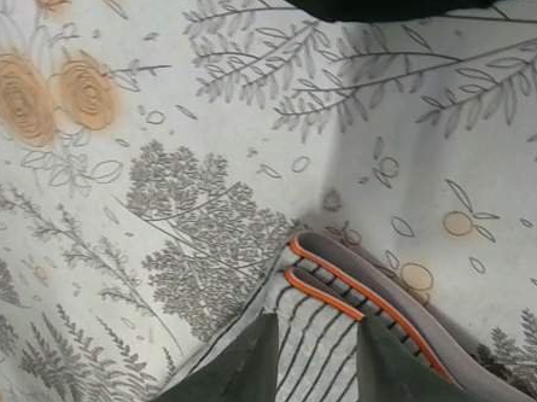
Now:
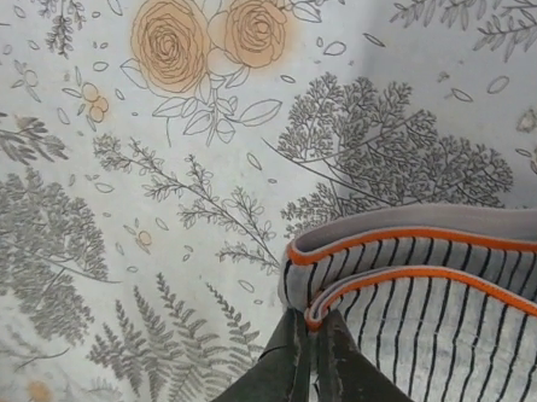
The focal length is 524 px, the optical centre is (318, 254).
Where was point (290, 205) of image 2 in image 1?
[147, 258]
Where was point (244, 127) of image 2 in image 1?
[96, 183]
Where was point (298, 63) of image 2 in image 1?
[128, 128]
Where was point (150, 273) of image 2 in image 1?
[51, 303]
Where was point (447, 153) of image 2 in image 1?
[267, 225]
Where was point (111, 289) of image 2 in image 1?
[25, 312]
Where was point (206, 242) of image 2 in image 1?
[89, 281]
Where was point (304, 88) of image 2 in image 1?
[137, 153]
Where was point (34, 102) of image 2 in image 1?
out of view
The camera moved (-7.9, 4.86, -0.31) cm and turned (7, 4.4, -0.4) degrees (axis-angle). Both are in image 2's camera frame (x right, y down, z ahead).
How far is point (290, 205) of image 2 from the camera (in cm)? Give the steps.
In image 1: (147, 258)
Lens distortion: small
Without the rotation = (147, 258) rotated by (-7, -4.4, 0.4) degrees = (99, 322)
Shift in x = 99 - 290 = -191 px
Pixels from centre = 99 - 318 = -219 px
Depth = (focal length * move right - pixels from centre * move ahead) / shift = (524 * (-7.9) - (-219) * (-0.31)) / (-191) = (-4139.6 - 67.89) / (-191) = -4207.49 / (-191) = 22.0 cm
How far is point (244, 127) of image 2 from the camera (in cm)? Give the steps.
In image 1: (96, 183)
Lens distortion: small
Without the rotation = (96, 183) rotated by (-7, -4.4, 0.4) degrees = (49, 244)
Shift in x = 49 - 244 = -195 px
Pixels from centre = 49 - 318 = -269 px
Depth = (focal length * move right - pixels from centre * move ahead) / shift = (524 * (-7.9) - (-269) * (-0.31)) / (-195) = (-4139.6 - 83.39) / (-195) = -4222.99 / (-195) = 21.7 cm
